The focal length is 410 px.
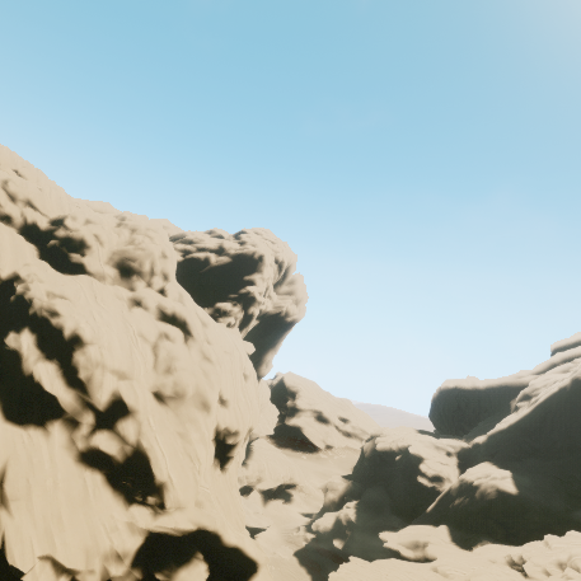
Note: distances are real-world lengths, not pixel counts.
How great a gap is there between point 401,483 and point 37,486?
5474 centimetres

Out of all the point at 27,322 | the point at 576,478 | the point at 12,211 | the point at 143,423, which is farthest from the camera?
the point at 576,478

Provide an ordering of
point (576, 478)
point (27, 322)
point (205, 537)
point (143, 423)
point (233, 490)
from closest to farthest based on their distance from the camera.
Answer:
point (205, 537)
point (143, 423)
point (27, 322)
point (233, 490)
point (576, 478)

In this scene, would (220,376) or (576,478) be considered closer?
(220,376)

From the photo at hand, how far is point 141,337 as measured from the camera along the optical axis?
32.8 m

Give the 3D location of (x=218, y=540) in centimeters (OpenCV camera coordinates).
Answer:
(-439, 1506, 2390)

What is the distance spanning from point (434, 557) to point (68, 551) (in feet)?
128

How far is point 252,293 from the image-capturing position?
56.1 m

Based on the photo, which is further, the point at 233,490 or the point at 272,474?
the point at 272,474

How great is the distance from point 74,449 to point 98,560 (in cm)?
687

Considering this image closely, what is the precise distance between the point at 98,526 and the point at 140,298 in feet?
64.1

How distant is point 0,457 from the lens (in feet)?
72.7

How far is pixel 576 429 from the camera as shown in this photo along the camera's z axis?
53418 millimetres

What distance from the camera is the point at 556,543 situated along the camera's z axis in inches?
1499

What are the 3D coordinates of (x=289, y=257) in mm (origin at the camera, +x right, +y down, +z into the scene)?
(-348, -5367, 68247)

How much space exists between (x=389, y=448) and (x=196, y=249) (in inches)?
1898

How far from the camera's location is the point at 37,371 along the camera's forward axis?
2624cm

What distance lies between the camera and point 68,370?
27.4m

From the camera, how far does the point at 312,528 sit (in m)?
61.6

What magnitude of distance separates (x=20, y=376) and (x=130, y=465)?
9.28 m

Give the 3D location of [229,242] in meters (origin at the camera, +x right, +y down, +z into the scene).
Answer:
(-8.85, -6.77, 58.33)

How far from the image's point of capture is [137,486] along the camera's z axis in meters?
25.0

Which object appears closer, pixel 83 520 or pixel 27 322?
pixel 83 520
